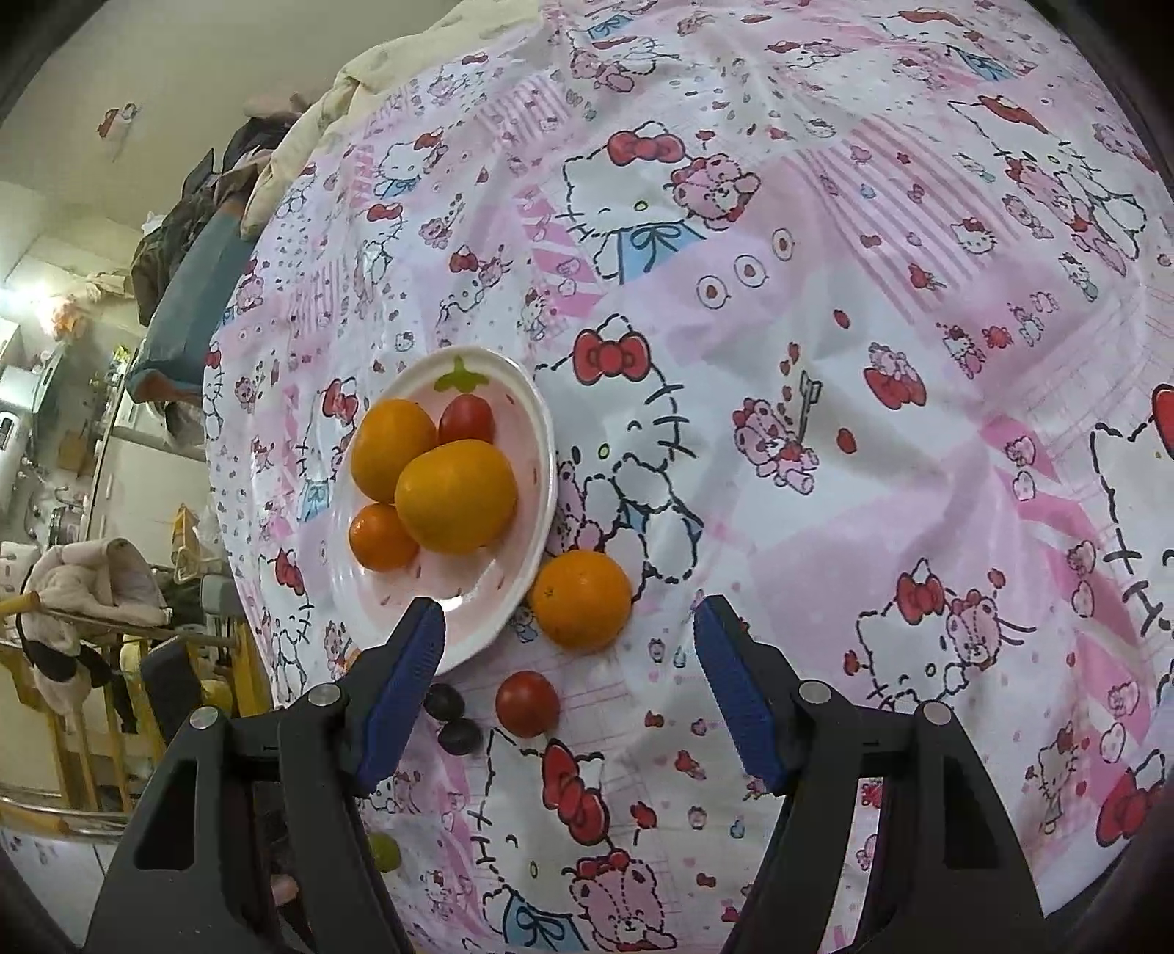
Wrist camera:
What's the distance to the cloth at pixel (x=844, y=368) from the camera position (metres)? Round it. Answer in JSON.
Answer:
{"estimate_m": 0.15}
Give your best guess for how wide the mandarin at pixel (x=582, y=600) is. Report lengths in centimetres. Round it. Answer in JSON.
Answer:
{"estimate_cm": 4}
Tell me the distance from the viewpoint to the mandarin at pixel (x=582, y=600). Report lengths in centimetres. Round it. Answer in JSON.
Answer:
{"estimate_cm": 18}
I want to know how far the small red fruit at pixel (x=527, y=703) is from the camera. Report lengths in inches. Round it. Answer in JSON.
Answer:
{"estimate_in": 7}
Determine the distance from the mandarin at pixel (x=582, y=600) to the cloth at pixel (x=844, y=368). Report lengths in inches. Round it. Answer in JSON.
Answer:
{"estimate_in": 6}
